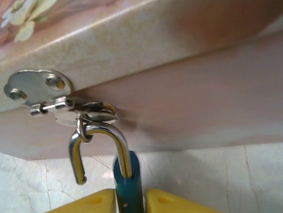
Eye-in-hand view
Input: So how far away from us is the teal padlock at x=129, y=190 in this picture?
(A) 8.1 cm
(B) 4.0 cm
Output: A
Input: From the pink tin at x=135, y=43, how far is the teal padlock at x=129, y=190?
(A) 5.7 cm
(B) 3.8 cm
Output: A
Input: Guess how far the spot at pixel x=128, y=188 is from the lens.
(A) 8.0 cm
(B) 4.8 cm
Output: A
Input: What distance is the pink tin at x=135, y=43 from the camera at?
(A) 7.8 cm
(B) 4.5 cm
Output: B
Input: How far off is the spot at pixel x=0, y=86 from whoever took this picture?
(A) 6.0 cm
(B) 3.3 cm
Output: A
